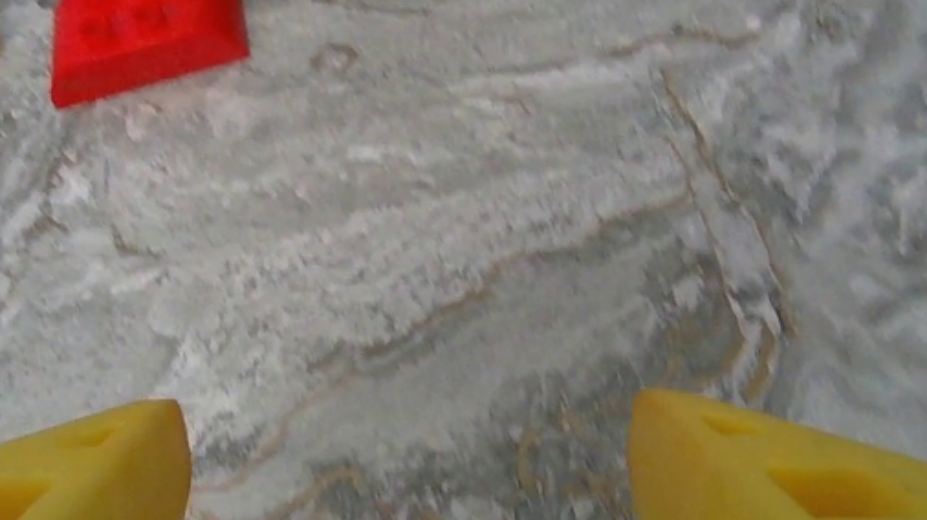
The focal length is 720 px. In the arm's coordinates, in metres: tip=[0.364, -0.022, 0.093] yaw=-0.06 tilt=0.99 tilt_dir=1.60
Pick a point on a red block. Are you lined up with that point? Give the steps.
Red block: pixel (154, 22)
Spot straight below the gripper: (454, 496)
Gap right in the picture: about -0.081 m
Gap up in the picture: about 0.128 m
Picture right, in the arm's axes = (cos(yaw), sin(yaw)) = (cos(-0.06), sin(-0.06)) = (0.998, -0.060)
Picture up, in the arm's axes = (-sin(yaw), cos(yaw)) = (0.060, 0.998)
Move = gap right * picture right + gap up * picture up = -0.081 * (0.998, -0.060) + 0.128 * (0.060, 0.998) = (-0.073, 0.133) m
New position = tip + move = (0.364, -0.022) + (-0.073, 0.133) = (0.291, 0.111) m
Length of the move = sqrt((-0.073)^2 + 0.133^2) = 0.152 m
Lined up (within 0.02 m)? 0.152 >= 0.02, so no
